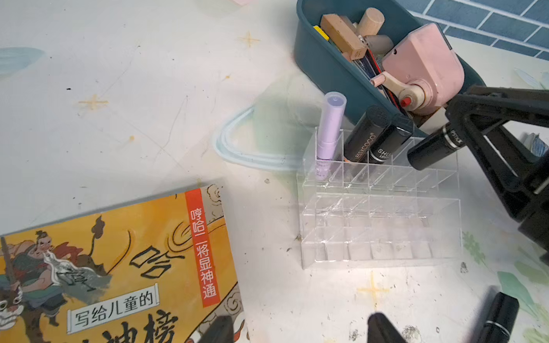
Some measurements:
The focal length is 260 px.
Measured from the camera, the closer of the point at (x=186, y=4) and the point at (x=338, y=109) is the point at (x=338, y=109).
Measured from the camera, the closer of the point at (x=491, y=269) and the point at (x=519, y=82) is the point at (x=491, y=269).
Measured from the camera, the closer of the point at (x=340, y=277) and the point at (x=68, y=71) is the point at (x=340, y=277).
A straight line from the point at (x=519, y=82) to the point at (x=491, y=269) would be 39.1 centimeters long.
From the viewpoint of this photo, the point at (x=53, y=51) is 29.0 centimeters away.
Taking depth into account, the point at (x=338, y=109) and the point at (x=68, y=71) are 27.1 centimeters apart.
